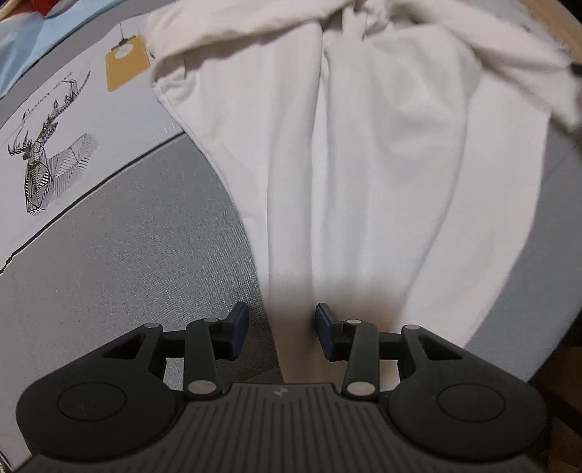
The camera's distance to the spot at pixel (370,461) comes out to 37 mm.
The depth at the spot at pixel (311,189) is 180 mm.
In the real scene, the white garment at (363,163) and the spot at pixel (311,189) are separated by 46 mm, point to point.
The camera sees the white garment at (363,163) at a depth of 186 mm.
